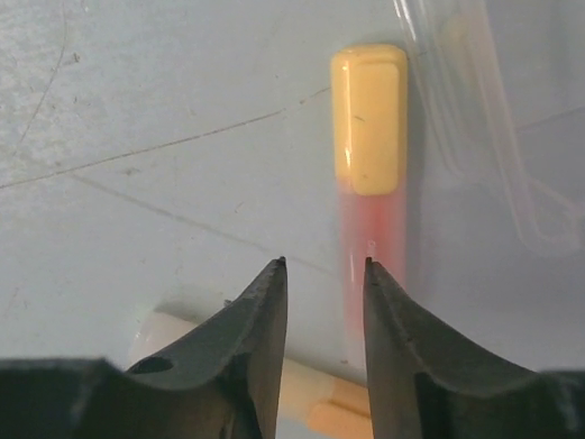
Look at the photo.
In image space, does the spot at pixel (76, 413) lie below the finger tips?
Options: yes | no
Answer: yes
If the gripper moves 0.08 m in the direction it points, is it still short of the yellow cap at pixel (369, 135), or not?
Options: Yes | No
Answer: No
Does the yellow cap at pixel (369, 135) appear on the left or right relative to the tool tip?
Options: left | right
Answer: right
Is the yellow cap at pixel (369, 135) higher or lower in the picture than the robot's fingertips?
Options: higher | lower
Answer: higher
